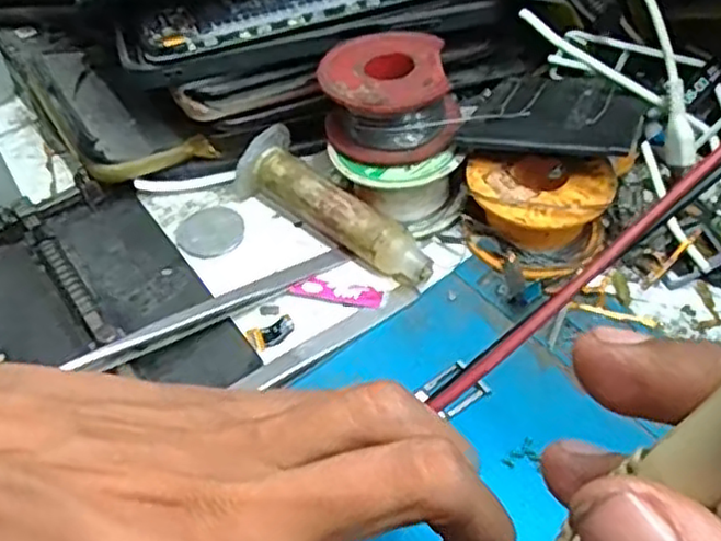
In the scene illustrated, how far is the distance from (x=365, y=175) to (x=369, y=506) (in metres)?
0.154

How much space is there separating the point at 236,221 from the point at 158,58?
0.068 m

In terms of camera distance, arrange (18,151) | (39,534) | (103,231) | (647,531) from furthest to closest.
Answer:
(18,151) → (103,231) → (39,534) → (647,531)

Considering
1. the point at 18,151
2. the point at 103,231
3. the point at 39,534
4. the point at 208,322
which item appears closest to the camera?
the point at 39,534

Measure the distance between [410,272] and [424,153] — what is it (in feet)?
0.146

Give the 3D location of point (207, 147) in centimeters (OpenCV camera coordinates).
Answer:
(-6.3, -5.1, 31.8)

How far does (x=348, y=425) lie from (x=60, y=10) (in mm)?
283

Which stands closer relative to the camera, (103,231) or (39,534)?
(39,534)

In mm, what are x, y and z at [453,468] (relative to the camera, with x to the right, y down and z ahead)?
(18, 39, 151)

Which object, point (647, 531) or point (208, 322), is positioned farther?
point (208, 322)

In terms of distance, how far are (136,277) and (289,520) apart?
0.527 feet

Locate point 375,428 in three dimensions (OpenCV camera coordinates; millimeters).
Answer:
(3, 33, 158)

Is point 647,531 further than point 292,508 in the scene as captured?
No

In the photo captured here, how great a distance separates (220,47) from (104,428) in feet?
0.573

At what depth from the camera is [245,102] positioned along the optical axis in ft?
0.989

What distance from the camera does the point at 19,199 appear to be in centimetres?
29.9

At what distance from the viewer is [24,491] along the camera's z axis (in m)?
0.149

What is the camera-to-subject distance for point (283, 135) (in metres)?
0.312

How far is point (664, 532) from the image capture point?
0.097 m

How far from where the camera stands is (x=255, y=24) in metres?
0.291

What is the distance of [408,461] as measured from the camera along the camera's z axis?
0.151 metres

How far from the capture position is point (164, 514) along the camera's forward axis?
150 mm

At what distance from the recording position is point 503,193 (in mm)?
273
